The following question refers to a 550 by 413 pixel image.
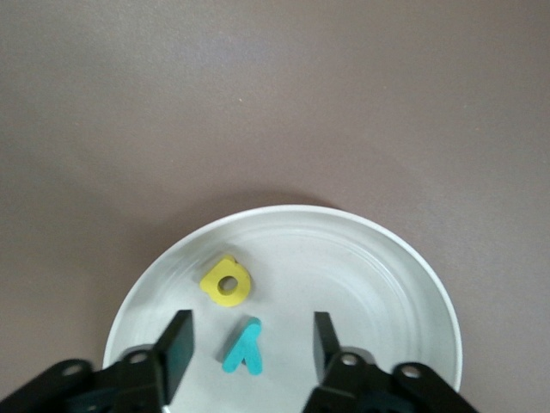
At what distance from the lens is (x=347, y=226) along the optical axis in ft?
0.59

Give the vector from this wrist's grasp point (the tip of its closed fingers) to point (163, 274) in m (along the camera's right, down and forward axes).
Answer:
(-0.048, -0.025, 0.010)

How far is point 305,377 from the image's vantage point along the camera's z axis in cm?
20.6

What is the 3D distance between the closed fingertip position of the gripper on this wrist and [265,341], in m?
0.04

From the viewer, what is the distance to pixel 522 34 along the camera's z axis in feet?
0.62

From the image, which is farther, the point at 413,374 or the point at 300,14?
the point at 300,14

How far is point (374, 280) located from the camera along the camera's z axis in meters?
0.20

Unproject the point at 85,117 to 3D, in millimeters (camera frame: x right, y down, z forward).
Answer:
(-103, -48, 177)

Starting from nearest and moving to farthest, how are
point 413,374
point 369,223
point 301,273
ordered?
point 413,374 → point 369,223 → point 301,273

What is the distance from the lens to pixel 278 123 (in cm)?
18.6

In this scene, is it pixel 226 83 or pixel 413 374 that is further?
pixel 226 83

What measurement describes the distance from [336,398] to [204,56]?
169 millimetres

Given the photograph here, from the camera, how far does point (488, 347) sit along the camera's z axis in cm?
21.8

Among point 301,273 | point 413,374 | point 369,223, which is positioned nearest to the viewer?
point 413,374

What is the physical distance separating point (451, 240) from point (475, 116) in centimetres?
7.5

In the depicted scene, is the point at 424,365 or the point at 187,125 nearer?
the point at 424,365

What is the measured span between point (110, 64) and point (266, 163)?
0.10 metres

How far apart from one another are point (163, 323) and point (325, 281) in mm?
96

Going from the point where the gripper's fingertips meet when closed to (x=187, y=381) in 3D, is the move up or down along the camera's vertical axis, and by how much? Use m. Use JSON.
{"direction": "down", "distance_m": 0.045}

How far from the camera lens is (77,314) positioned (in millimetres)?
192

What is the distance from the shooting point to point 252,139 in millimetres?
186

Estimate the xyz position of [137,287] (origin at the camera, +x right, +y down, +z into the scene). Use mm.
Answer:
(-70, 40, 166)

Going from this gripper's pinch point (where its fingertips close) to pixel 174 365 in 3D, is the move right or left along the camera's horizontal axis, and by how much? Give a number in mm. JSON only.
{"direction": "left", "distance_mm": 29}

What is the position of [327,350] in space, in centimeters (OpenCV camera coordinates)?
(1.9, 5.2, 12.2)

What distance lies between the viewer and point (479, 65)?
191 millimetres

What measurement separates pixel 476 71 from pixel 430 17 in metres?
0.04

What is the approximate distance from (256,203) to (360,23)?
0.377 feet
